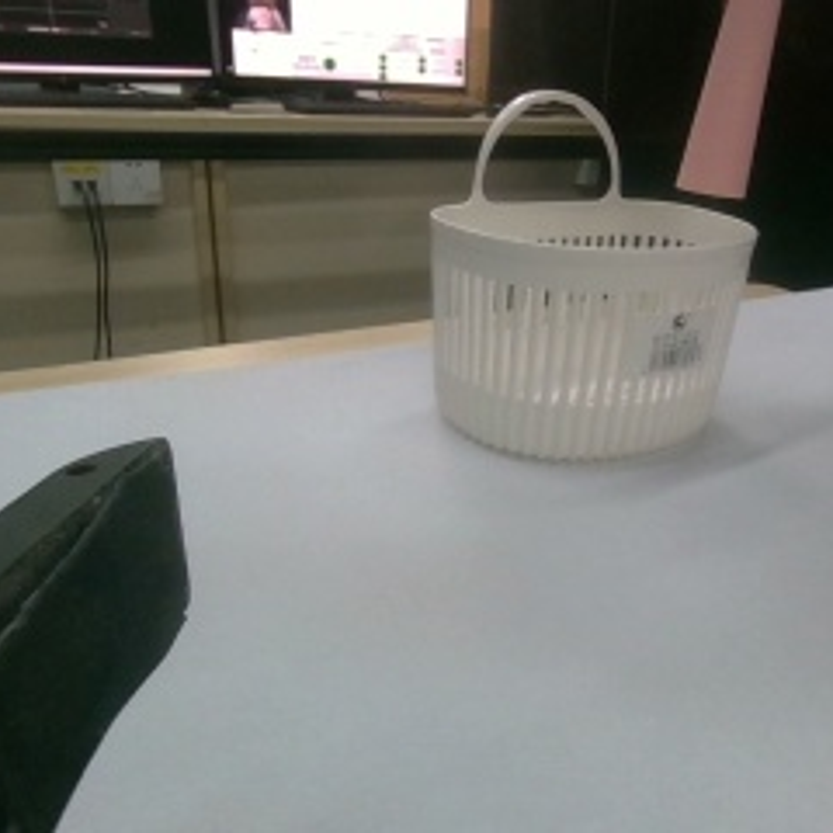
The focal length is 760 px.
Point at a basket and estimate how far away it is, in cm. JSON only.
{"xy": [588, 286], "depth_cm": 30.4}
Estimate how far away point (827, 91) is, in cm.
111.8
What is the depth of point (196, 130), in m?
1.300
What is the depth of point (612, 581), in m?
0.267
